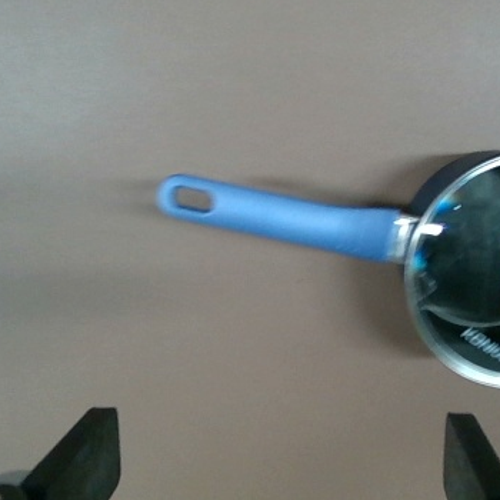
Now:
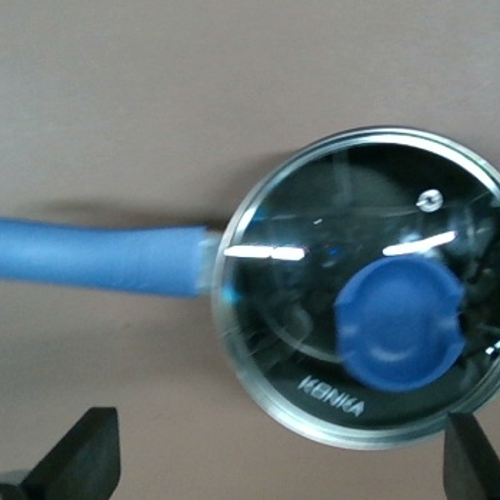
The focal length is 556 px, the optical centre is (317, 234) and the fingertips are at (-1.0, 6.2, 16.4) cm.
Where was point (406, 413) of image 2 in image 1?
out of view
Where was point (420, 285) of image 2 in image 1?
out of view
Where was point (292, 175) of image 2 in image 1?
[476, 177]
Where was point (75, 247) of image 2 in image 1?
[314, 218]
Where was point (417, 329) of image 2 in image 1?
out of view
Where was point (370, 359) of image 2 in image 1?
out of view
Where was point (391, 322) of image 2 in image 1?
out of view
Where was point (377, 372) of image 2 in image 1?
out of view
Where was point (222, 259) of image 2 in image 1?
[418, 236]
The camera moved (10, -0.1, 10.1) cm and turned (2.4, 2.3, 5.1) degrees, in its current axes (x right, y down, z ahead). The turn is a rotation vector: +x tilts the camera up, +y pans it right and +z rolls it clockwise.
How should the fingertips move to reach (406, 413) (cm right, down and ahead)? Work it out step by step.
Same point in image 1: out of view, so can't triangulate
Depth by eye ~ 29.0 cm
Right of the camera = (x - centre x) * depth / focal length = (406 - 317) * 29.0 / 556 = 4.6 cm
Down from the camera = (y - centre y) * depth / focal length = (413 - 234) * 29.0 / 556 = 9.3 cm
Offset = (right, down, depth) - fingertips = (4.6, 9.3, 29.0) - (-1.0, 6.2, 16.4) = (5.6, 3.1, 12.6) cm
Between the fingers? no
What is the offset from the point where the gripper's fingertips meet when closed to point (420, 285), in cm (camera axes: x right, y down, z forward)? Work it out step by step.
Same point in image 1: out of view, so can't triangulate
Depth by eye ~ 24.6 cm
Right of the camera = (x - centre x) * depth / focal length = (420 - 317) * 24.6 / 556 = 4.6 cm
Down from the camera = (y - centre y) * depth / focal length = (285 - 234) * 24.6 / 556 = 2.3 cm
Offset = (right, down, depth) - fingertips = (4.6, 2.3, 24.6) - (-1.0, 6.2, 16.4) = (5.6, -3.9, 8.2) cm
Between the fingers? no
